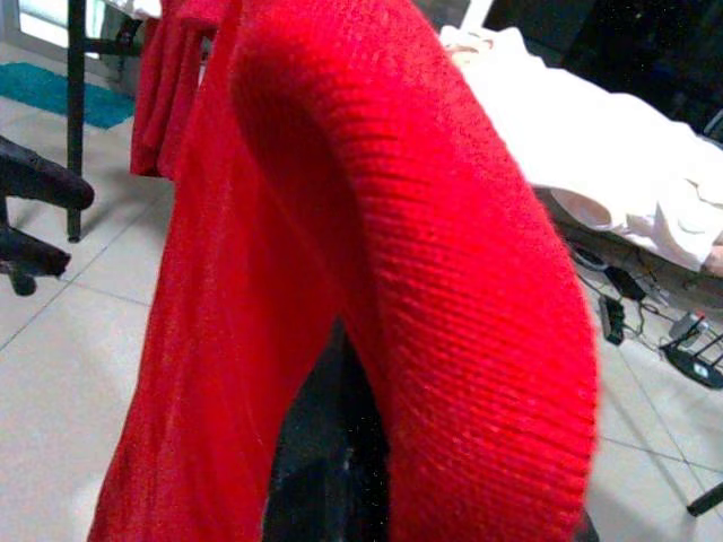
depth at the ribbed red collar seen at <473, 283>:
5.6 centimeters
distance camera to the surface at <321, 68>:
6.0 centimeters
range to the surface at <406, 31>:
6.2 centimeters
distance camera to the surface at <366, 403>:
6.6 centimeters
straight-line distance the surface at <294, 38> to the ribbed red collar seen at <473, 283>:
4.1 centimeters
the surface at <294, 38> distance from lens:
6.2 centimeters
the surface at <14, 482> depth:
71.9 centimeters
